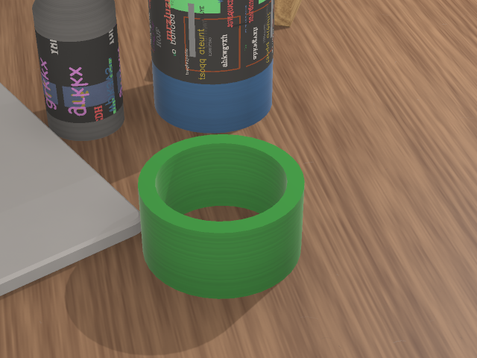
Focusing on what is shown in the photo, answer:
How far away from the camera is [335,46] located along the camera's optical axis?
0.774 m

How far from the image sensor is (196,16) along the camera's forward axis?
616 mm

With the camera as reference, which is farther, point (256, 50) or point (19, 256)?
point (256, 50)

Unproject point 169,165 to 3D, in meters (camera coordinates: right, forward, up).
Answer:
(-0.041, 0.563, 0.008)

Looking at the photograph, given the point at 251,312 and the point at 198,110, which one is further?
the point at 198,110

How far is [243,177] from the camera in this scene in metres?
0.586

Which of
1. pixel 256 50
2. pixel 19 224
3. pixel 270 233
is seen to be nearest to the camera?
pixel 270 233

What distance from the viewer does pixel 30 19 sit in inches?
31.99

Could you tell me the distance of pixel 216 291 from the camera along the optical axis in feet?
1.737

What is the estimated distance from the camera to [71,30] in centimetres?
61.1

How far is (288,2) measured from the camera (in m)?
0.788

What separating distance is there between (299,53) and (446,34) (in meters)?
0.129

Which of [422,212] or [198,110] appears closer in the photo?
[422,212]

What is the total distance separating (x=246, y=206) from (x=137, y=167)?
0.282 feet

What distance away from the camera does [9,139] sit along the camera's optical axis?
0.642 metres

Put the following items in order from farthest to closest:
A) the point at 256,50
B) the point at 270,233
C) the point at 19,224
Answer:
the point at 256,50
the point at 19,224
the point at 270,233

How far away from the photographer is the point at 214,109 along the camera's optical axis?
65.8cm

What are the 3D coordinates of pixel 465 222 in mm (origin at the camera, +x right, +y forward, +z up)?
(142, 588, -27)

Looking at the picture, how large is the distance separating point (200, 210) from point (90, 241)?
3.05 inches

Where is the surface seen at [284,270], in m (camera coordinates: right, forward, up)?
(0.026, 0.542, -0.052)

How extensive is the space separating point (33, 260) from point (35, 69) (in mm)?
246

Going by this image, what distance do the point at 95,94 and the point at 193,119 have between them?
0.072m

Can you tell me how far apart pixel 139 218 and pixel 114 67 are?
4.96 inches
